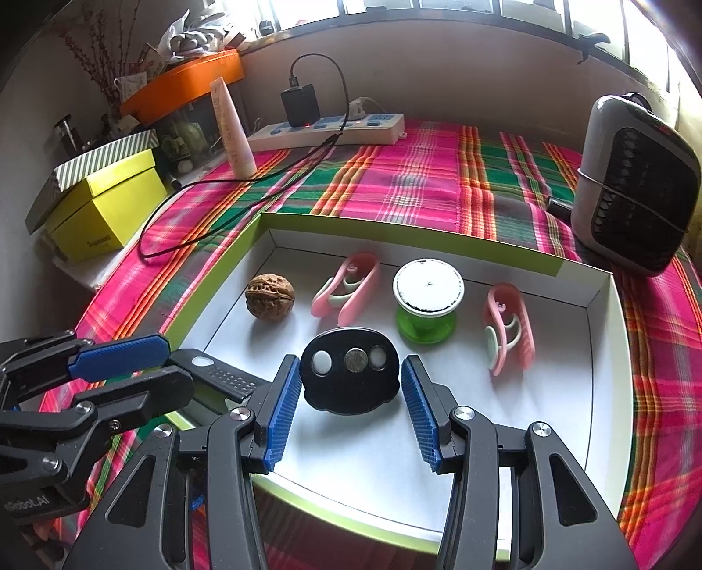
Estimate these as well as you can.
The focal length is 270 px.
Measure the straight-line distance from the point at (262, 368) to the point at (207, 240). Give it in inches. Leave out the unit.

6.5

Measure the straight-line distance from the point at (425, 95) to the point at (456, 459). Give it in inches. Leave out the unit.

20.2

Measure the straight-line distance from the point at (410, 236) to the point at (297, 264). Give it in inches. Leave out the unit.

3.3

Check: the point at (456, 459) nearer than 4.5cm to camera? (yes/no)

No

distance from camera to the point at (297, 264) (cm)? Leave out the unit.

19.3

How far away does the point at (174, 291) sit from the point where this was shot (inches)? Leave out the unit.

8.1

